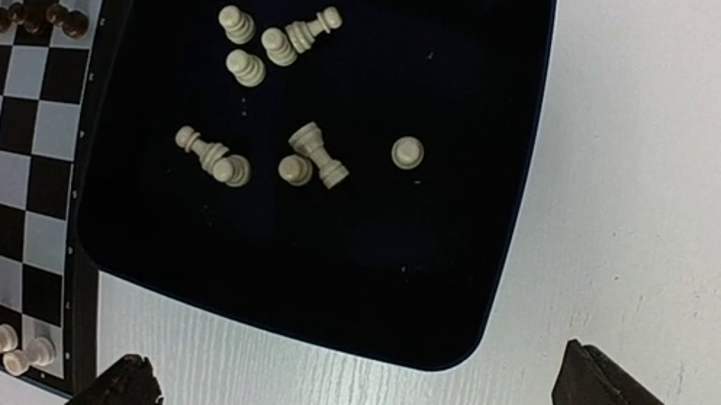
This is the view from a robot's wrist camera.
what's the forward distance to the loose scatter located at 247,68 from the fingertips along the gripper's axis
roughly 6.5 in
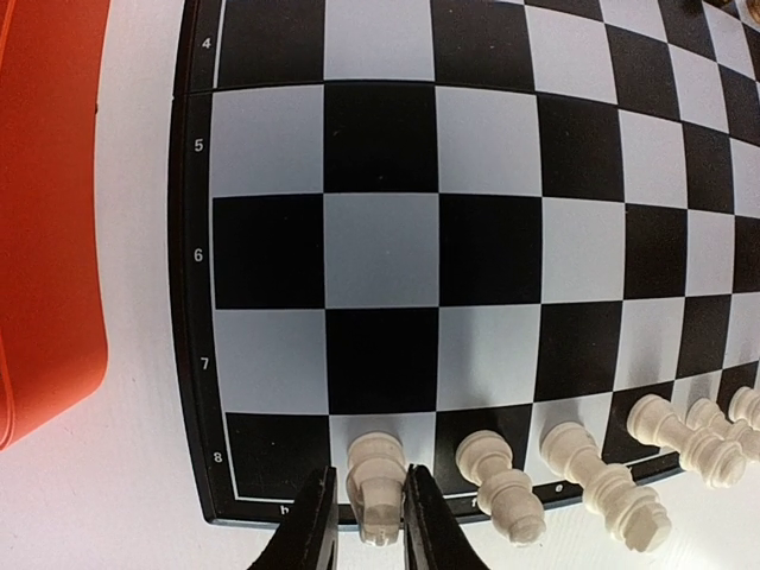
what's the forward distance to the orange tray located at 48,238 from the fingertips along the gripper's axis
roughly 1.1 in
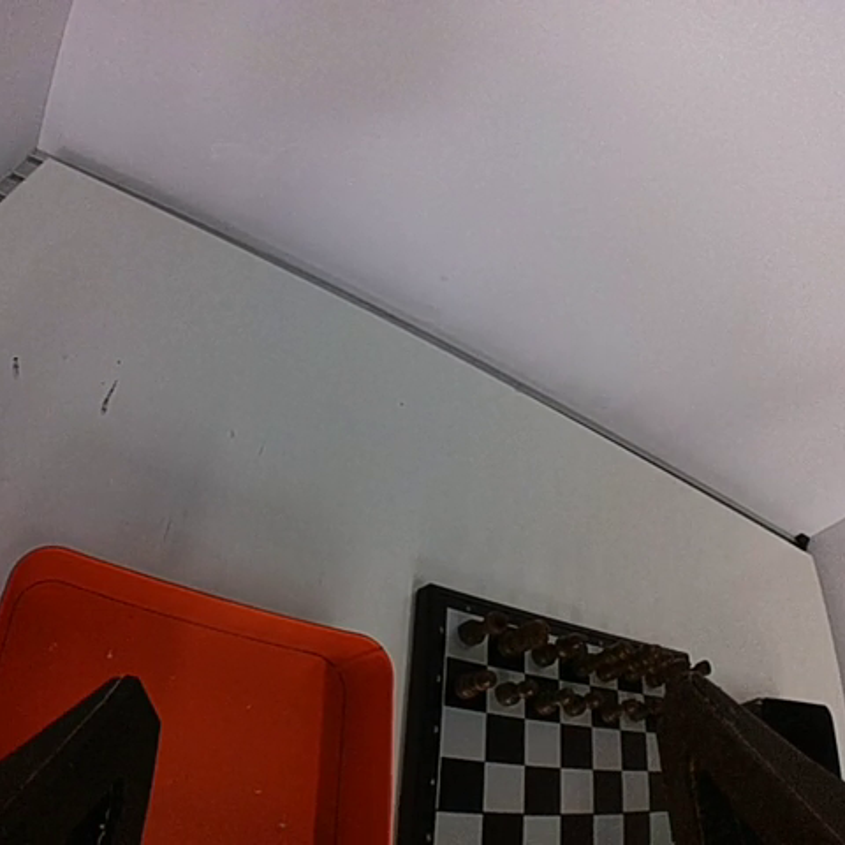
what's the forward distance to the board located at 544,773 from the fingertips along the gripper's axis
roughly 5.5 in
